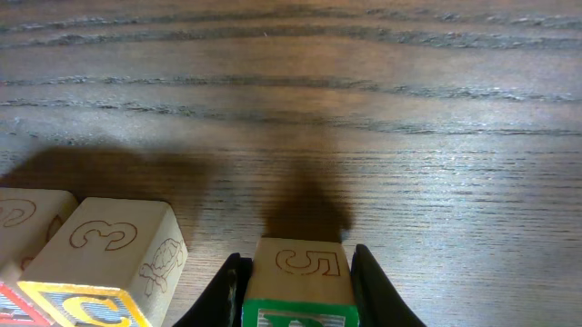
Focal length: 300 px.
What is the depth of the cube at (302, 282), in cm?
8.3
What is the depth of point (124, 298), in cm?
7.5
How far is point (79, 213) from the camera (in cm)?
8.9
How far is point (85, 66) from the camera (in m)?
0.068
